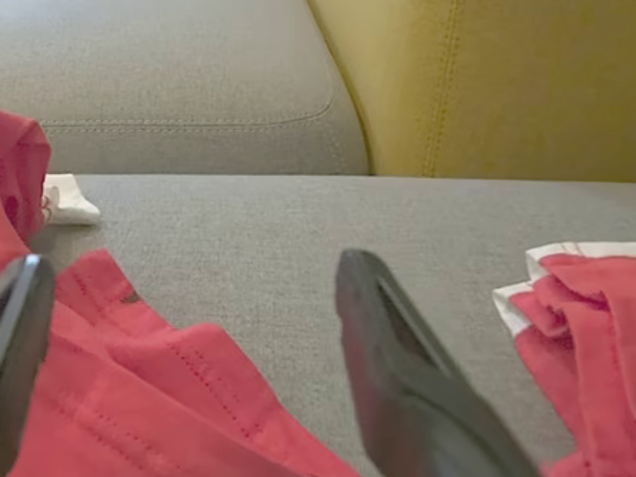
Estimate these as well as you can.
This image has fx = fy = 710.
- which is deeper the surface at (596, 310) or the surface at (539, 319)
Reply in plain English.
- I'd go with the surface at (539, 319).
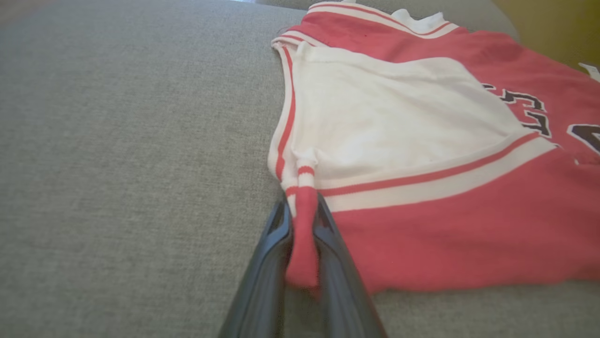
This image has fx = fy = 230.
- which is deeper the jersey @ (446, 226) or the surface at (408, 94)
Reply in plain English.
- I'd go with the surface at (408, 94).
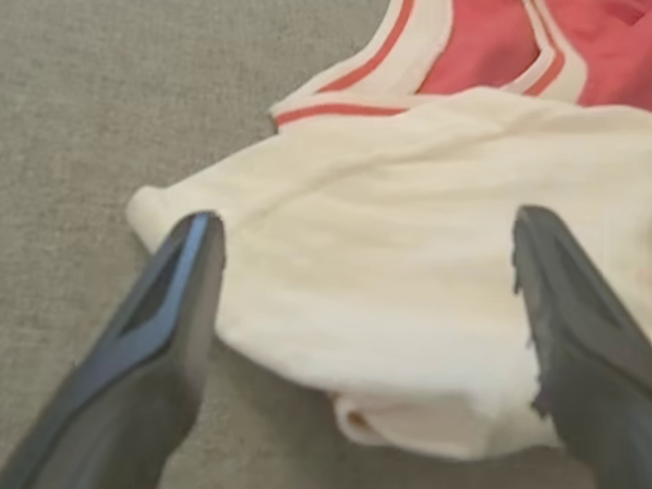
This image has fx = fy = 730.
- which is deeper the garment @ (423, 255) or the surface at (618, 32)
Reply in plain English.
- I'd go with the surface at (618, 32).
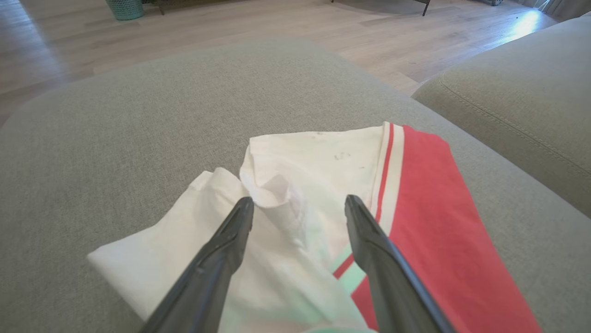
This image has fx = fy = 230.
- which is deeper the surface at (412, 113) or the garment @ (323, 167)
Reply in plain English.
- I'd go with the surface at (412, 113).
